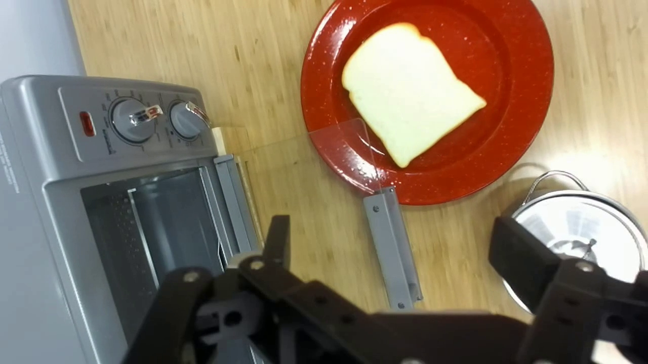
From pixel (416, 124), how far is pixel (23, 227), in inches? 14.1
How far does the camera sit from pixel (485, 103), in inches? 14.9
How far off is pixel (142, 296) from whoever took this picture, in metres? 0.428
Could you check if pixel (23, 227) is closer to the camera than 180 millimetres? nope
